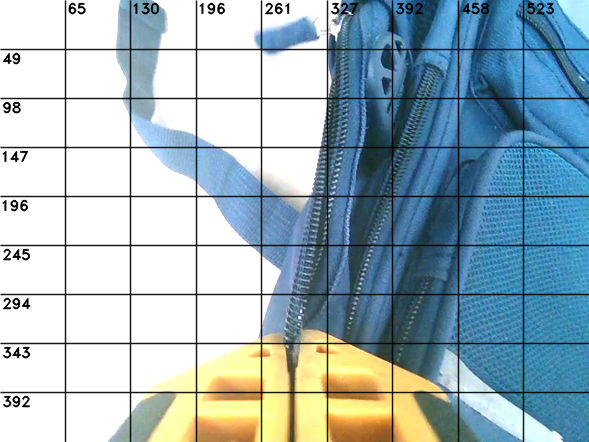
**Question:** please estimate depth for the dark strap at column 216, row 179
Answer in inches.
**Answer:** 6.9

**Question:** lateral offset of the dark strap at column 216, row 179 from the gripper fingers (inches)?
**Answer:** 1.5 to the left

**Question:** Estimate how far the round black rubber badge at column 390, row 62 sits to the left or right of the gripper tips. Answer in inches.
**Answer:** 1.2 to the right

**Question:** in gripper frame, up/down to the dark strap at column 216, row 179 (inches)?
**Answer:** 0.4 up

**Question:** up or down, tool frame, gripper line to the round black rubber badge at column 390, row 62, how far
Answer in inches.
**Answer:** 2.5 up

